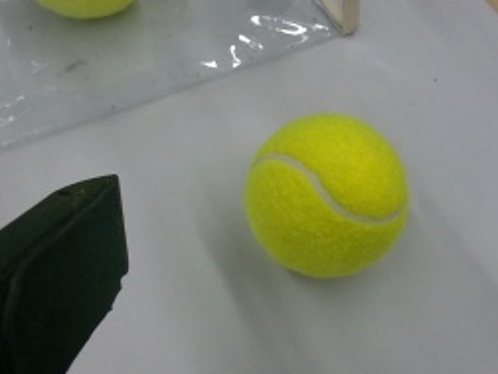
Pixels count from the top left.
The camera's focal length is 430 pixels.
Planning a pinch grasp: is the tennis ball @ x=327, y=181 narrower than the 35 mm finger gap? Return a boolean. False
